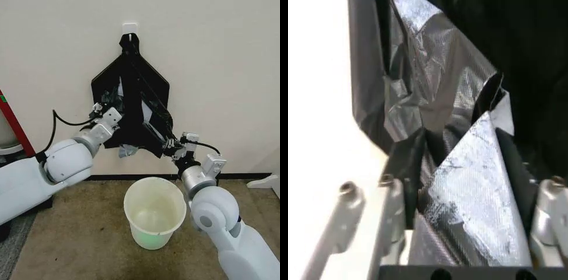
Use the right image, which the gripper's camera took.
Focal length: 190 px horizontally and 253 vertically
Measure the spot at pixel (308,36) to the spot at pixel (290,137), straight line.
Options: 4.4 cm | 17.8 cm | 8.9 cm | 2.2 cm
8.9 cm

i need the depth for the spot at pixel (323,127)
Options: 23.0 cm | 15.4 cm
23.0 cm

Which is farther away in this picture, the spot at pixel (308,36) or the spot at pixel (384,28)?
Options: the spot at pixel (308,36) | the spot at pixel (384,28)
the spot at pixel (308,36)

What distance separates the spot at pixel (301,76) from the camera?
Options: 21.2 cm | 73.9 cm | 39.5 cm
21.2 cm

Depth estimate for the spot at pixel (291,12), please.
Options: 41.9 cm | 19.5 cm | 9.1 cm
19.5 cm

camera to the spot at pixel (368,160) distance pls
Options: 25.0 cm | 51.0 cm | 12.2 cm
25.0 cm

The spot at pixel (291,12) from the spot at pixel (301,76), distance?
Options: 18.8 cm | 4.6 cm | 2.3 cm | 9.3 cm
4.6 cm

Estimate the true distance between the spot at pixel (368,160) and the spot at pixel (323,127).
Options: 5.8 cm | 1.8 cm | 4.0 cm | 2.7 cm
5.8 cm

